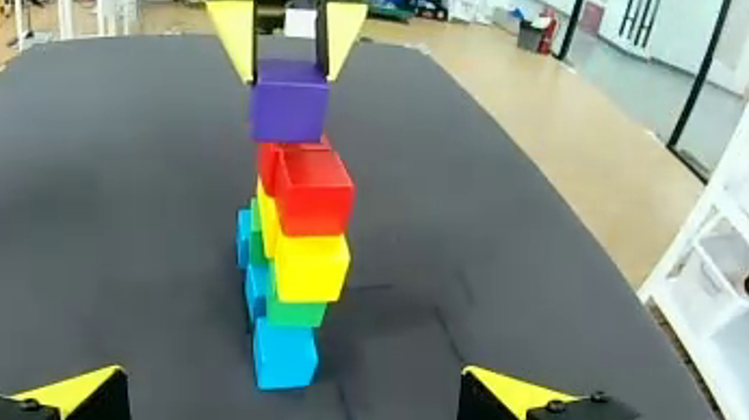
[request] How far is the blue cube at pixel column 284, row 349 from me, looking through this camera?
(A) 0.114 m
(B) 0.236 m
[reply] B
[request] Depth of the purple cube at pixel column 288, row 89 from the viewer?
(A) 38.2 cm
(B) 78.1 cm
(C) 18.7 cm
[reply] C
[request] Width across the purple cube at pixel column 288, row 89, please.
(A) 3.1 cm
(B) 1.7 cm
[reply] A
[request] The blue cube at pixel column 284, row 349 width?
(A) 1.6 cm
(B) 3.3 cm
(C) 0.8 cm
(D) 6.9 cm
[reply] B
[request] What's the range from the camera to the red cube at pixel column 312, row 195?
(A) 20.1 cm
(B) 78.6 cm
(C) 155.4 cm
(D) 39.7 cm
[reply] A
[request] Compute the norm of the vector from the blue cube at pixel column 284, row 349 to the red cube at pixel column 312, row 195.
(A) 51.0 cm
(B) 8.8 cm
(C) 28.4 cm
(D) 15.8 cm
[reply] B
